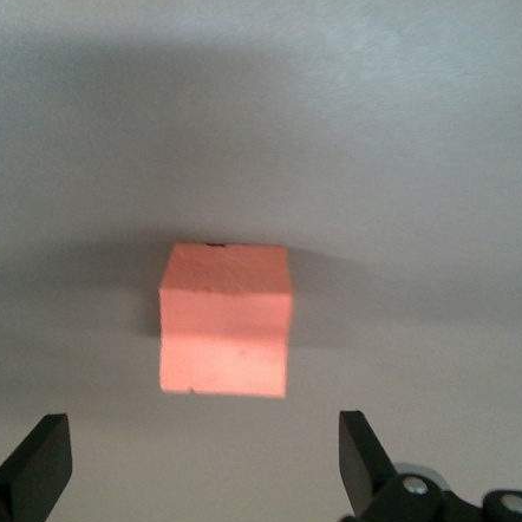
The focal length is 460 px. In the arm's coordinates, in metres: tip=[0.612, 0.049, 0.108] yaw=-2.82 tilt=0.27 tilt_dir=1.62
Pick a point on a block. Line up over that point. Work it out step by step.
Block: at (223, 319)
Going straight down, the gripper lands at: (222, 325)
Error right in the picture ≈ 0.001 m
Error up in the picture ≈ 0.003 m
Picture right, in the arm's axes = (cos(yaw), sin(yaw)) = (cos(-2.82), sin(-2.82)) = (-0.949, -0.316)
Picture up, in the arm's axes = (-sin(yaw), cos(yaw)) = (0.316, -0.949)
Move = error right × picture right + error up × picture up = 0.001 × (-0.949, -0.316) + 0.003 × (0.316, -0.949) = (0.000, -0.003) m
Goal = tip + move = (0.612, 0.049) + (0.000, -0.003) = (0.612, 0.046) m
Distance to move = √(0.000² + (-0.003)²) = 0.003 m
Already lined up (within 0.02 m)? 0.003 < 0.02, so yes
